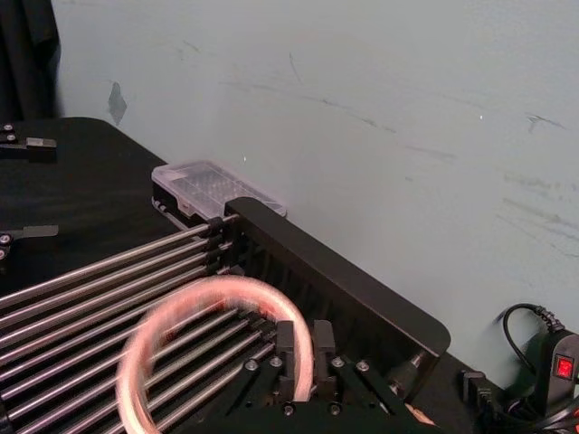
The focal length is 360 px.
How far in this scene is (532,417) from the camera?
0.247 meters

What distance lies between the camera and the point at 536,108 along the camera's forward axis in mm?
239

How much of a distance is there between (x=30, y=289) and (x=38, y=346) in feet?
0.161

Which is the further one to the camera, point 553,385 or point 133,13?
point 133,13

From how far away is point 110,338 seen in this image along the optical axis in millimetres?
275

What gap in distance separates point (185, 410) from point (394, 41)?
0.323 meters

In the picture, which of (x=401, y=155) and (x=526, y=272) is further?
(x=401, y=155)

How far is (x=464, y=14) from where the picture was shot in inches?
9.95

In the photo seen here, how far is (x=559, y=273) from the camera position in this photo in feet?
0.841

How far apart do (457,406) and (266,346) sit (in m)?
0.165

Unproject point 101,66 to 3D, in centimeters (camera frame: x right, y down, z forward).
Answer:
(-35.6, -29.2, 66.1)

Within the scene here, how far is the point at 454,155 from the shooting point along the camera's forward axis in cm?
28.3

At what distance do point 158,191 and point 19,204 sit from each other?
6.47 inches

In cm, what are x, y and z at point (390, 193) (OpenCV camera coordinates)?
(9.2, -2.7, 33.2)

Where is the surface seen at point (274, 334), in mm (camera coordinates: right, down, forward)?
(-15, 97, 305)

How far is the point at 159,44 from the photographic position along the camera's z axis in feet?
1.699

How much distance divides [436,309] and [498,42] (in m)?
0.226

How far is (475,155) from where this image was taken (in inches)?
10.74

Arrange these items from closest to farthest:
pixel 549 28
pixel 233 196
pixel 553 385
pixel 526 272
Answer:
pixel 549 28 < pixel 553 385 < pixel 526 272 < pixel 233 196

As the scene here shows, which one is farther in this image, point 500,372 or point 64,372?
point 500,372

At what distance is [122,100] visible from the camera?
0.642 metres

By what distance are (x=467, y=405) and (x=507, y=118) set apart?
23.0 centimetres

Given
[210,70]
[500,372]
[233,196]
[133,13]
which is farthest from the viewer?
[133,13]
